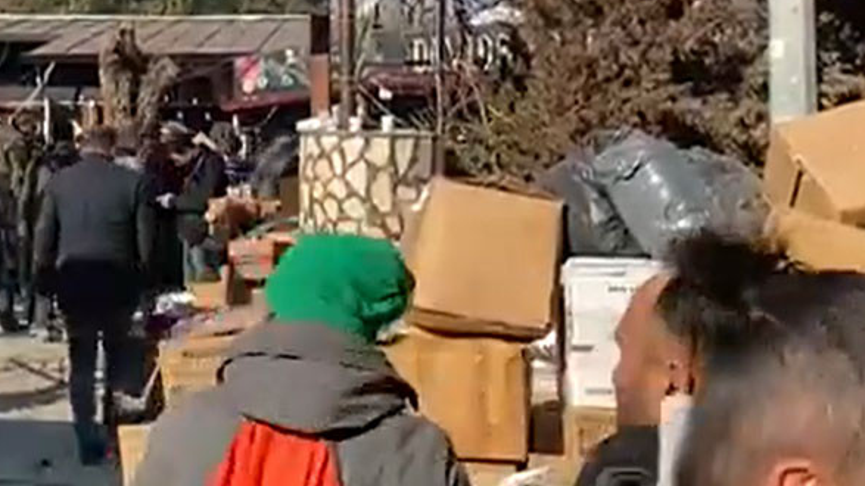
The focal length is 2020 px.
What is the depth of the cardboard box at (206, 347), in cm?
577.0
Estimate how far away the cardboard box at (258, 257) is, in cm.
905.5
